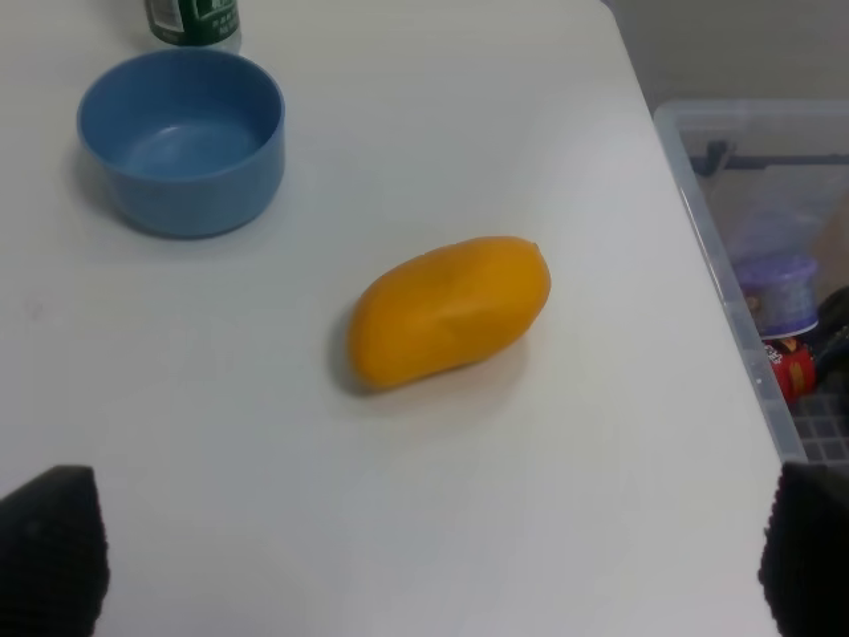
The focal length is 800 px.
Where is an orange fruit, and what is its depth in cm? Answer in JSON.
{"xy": [449, 309], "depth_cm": 40.0}
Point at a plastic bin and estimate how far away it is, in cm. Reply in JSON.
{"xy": [743, 174], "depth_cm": 62.3}
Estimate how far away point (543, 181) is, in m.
0.528
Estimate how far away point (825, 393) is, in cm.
66.1
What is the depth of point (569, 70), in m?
0.599
